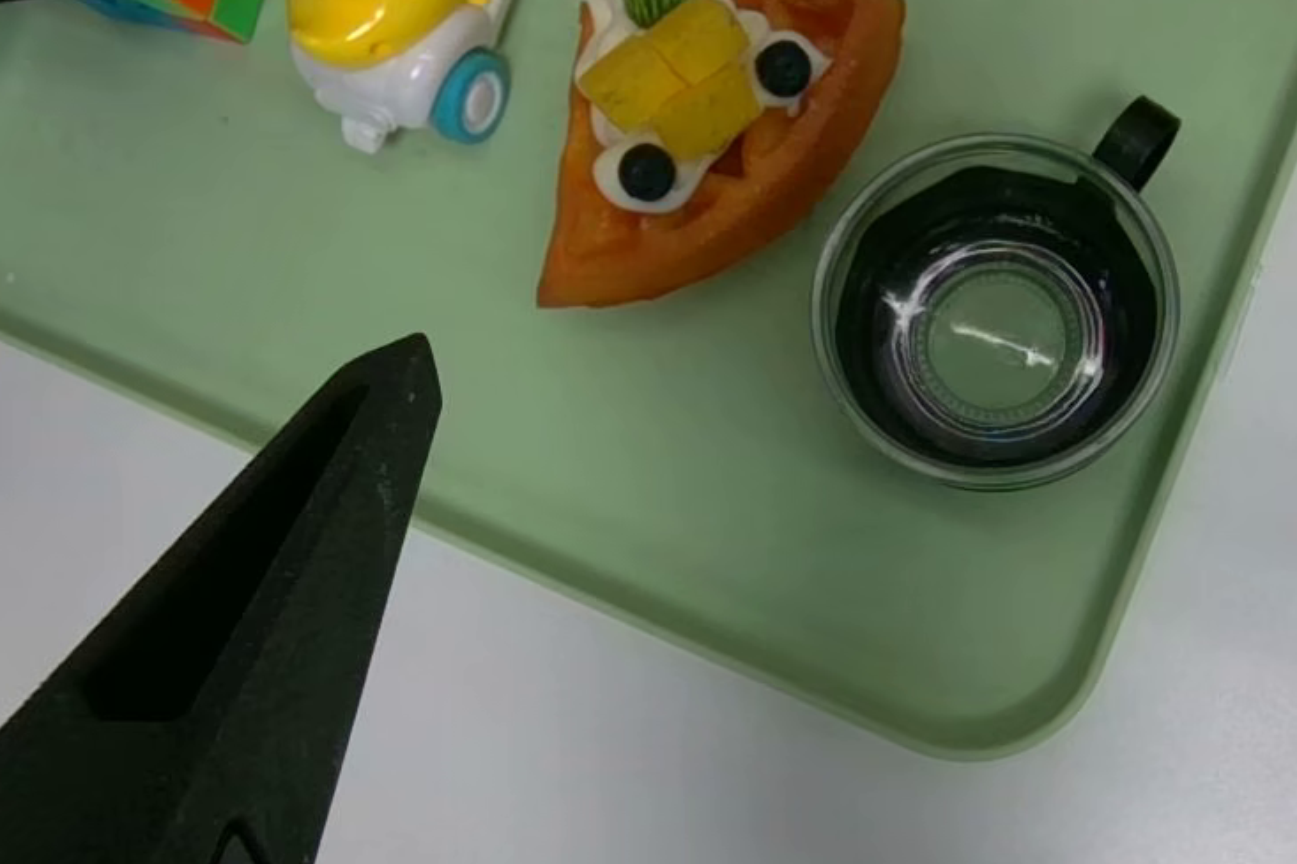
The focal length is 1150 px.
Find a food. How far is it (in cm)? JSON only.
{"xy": [731, 84], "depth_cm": 25.7}
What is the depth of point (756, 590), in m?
0.300
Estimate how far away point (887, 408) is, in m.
0.269
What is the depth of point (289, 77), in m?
0.344
